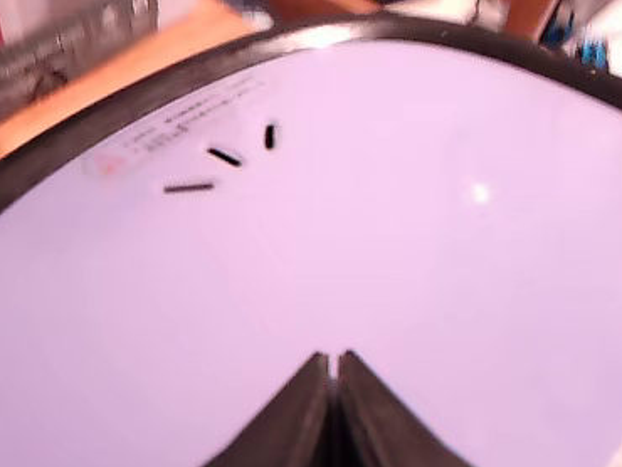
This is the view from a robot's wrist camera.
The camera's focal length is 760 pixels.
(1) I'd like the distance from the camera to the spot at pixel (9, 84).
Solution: Approx. 46.1 cm
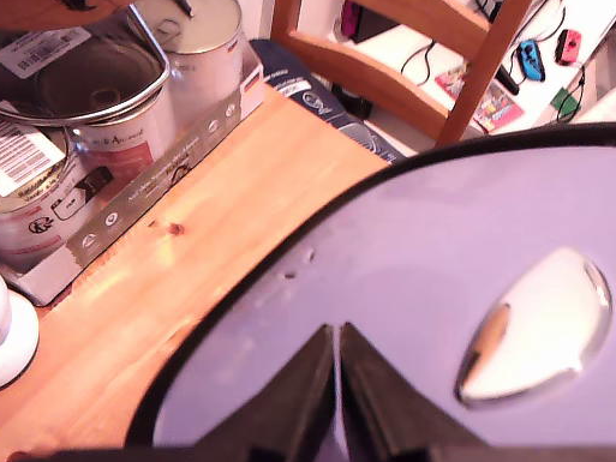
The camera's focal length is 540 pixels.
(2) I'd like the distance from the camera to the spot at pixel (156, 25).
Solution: Approx. 49.6 cm
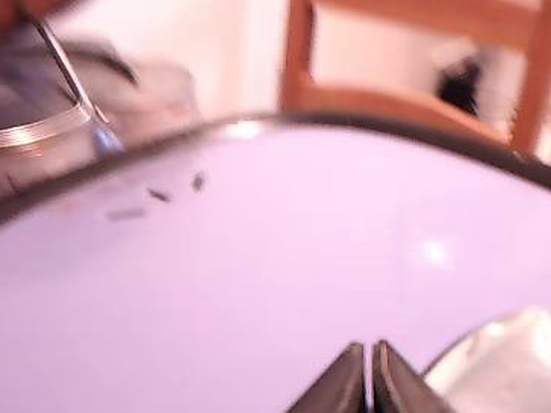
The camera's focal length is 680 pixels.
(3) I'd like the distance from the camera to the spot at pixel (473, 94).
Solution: Approx. 134.3 cm
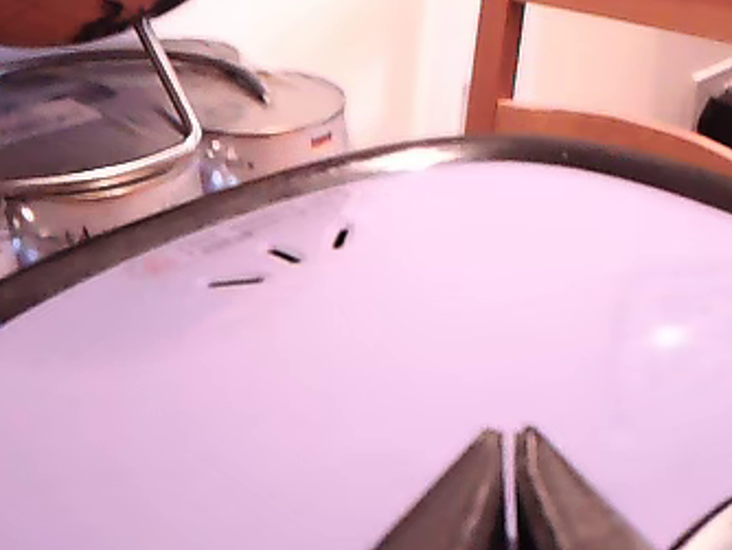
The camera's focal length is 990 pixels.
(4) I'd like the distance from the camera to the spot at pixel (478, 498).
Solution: Approx. 10.9 cm
